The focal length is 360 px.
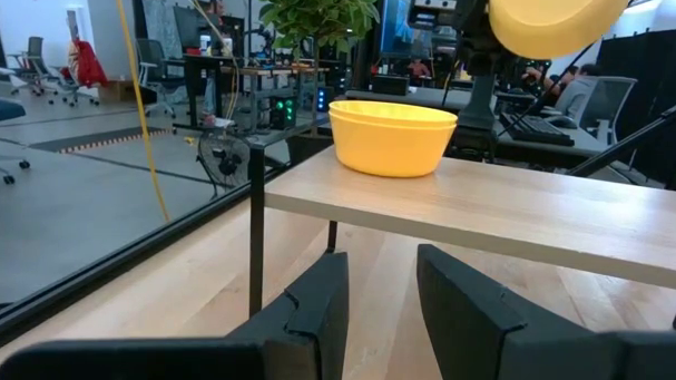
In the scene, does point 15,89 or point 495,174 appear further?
point 15,89

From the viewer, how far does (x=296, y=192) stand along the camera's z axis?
0.265 meters

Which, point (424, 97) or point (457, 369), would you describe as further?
point (424, 97)

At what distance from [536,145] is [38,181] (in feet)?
10.275

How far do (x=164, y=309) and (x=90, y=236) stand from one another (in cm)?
197.4

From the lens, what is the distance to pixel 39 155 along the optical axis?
10.189 ft

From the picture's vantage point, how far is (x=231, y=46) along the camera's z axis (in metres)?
3.357

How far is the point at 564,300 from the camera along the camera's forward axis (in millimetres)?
404

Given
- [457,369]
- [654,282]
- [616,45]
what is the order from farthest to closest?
[616,45] > [654,282] > [457,369]

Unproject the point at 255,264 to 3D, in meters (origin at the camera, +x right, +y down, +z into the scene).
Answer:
(-0.063, 0.057, 0.278)

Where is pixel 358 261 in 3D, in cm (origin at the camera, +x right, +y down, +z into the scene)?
(2.5, 9.0, 45.3)

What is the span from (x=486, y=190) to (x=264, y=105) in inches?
135.86

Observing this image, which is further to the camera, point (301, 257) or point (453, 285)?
point (301, 257)

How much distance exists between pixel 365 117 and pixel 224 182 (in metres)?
2.431

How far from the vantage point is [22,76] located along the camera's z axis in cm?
410.3

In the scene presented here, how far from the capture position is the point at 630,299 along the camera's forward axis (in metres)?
0.415

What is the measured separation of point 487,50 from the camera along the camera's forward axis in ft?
1.454

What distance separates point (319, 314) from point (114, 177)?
10.461 feet

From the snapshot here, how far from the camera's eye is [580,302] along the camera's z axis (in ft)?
1.318

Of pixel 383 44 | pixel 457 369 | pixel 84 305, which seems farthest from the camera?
pixel 383 44

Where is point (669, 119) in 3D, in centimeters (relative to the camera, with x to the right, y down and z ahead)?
(65.8, -13.9, 69.4)

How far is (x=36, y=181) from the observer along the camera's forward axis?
2589mm

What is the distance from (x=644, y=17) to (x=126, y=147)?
5.201 metres
